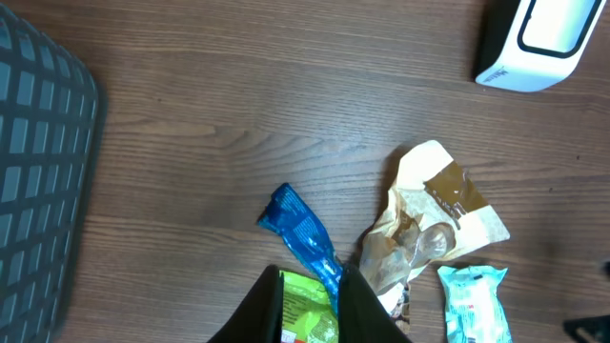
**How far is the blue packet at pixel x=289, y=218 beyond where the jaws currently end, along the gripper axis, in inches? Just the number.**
9.0

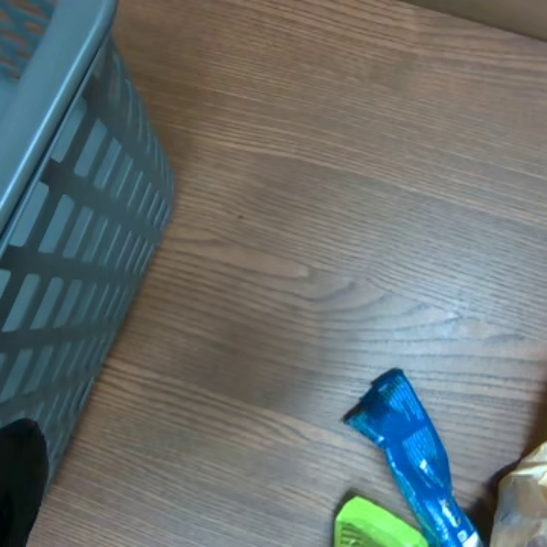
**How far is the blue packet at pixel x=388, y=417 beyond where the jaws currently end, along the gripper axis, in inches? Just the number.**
8.7

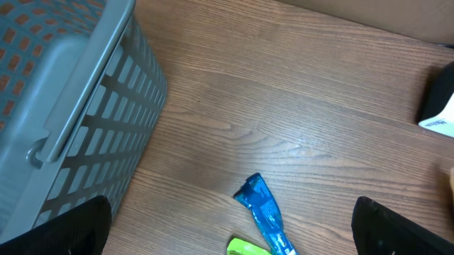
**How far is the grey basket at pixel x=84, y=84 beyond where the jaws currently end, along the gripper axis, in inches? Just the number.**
2.8

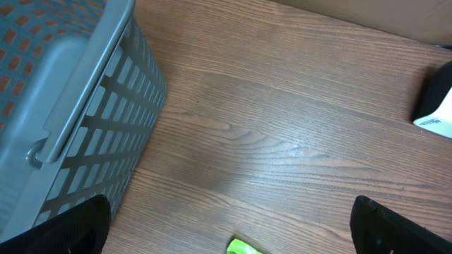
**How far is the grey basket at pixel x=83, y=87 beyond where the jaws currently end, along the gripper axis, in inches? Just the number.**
3.0

